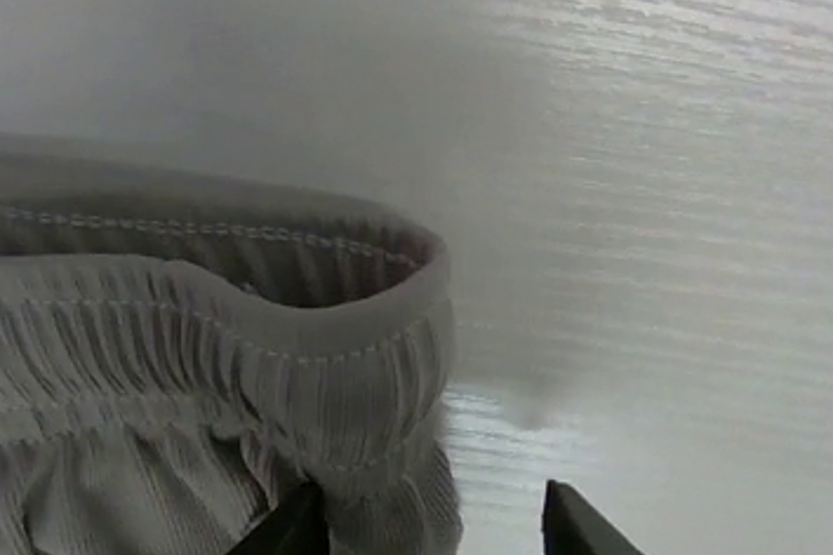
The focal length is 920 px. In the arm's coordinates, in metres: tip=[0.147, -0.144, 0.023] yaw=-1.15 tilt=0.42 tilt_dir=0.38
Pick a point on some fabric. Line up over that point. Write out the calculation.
Fabric: pixel (5, 391)
Where the gripper would land: (430, 487)
Gap right in the image ≈ -0.067 m
Gap up in the image ≈ 0.018 m
Image right, in the arm's axes = (cos(yaw), sin(yaw)) = (cos(-1.15), sin(-1.15)) = (0.408, -0.913)
Image up, in the arm's axes = (-sin(yaw), cos(yaw)) = (0.913, 0.408)
Move = gap right × image right + gap up × image up = -0.067 × (0.408, -0.913) + 0.018 × (0.913, 0.408) = (-0.011, 0.069) m
Goal = tip + move = (0.147, -0.144) + (-0.011, 0.069) = (0.136, -0.075) m
Distance to move = √((-0.011)² + 0.069²) = 0.070 m
Lined up already (within 0.02 m)? 0.070 ≥ 0.02, so no
